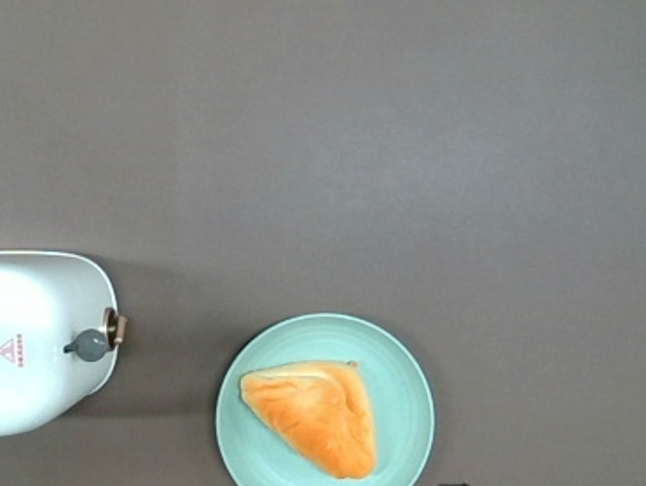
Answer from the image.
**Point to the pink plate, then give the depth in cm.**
I can't tell, because I don't see any pink plate.

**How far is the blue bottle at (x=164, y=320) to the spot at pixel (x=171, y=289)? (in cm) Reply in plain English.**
I can't tell, because I don't see any blue bottle.

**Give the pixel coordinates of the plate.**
(x=400, y=355)

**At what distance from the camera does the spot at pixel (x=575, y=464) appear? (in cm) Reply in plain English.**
In this image, the depth of the spot at pixel (x=575, y=464) is roughly 65.0 centimetres.

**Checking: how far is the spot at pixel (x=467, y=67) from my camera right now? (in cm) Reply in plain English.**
Seen from the camera, the spot at pixel (x=467, y=67) lies at a depth of 64.0 centimetres.

